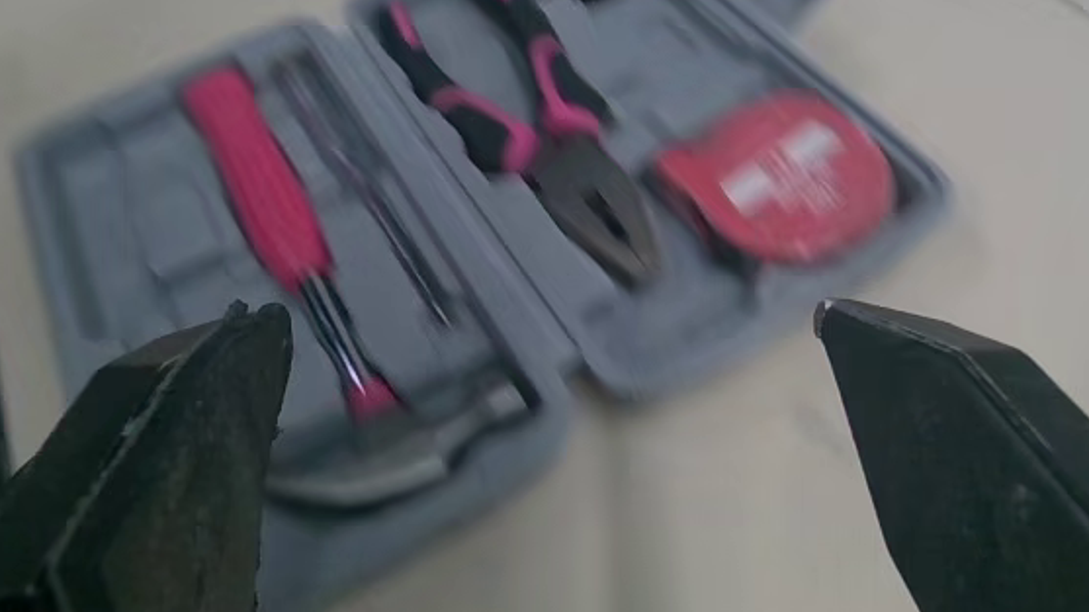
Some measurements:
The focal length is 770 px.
grip width for the tape measure near column 784, row 180: 0.060 meters
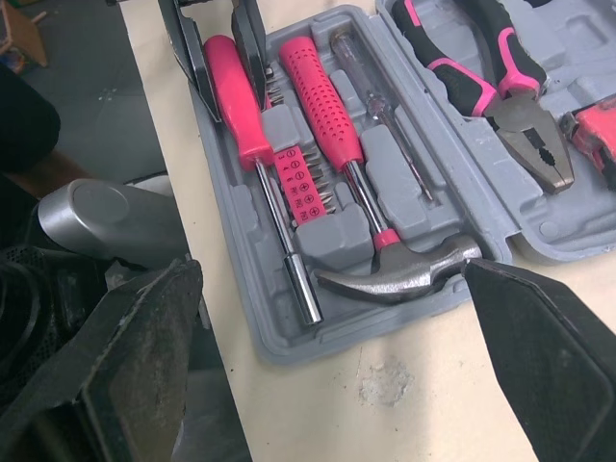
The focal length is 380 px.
grip width for the pink dotted screwdriver handle near column 330, row 120: 0.021 meters
